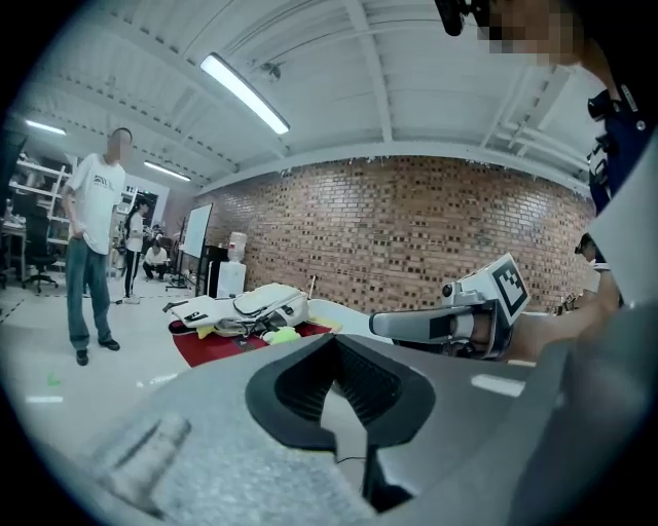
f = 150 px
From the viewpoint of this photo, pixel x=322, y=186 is 1.9m away.
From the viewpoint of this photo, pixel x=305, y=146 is 2.2m away.
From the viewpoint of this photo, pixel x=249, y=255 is 2.3m away.
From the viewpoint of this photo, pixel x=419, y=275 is 1.4m away.
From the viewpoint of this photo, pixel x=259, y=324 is 0.5m away.
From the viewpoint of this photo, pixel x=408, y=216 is 1.5m away.
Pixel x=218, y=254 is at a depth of 2.2m.
